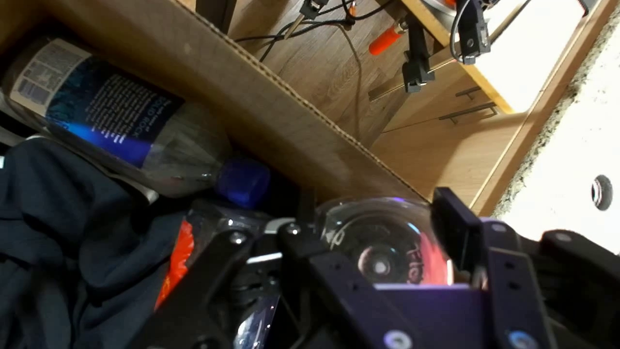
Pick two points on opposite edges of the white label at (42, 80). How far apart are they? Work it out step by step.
Actual size ≈ 4.9 cm
Edge pixels: (23, 106), (71, 44)
Size in the image = √((71 - 23)² + (106 - 44)²) = 78 px
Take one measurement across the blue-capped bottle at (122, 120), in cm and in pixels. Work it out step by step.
Actual size ≈ 18.1 cm
Edge pixels: (10, 64), (264, 191)
Size in the image = √((264 - 10)² + (191 - 64)²) = 284 px
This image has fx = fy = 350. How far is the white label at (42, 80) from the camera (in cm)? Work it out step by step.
Depth = focal length · actual size / size in the image = 350 · 4.9 / 78 = 22.0 cm
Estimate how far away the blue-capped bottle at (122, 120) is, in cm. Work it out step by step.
Depth = focal length · actual size / size in the image = 350 · 18.1 / 284 = 22.3 cm
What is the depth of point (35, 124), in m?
0.23
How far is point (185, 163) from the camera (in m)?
0.21
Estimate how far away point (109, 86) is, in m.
0.22
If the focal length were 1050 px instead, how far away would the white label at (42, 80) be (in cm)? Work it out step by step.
Depth = focal length · actual size / size in the image = 1050 · 4.9 / 78 = 66.0 cm
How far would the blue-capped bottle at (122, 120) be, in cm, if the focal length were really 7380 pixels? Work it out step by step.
Depth = focal length · actual size / size in the image = 7380 · 18.1 / 284 = 470.3 cm
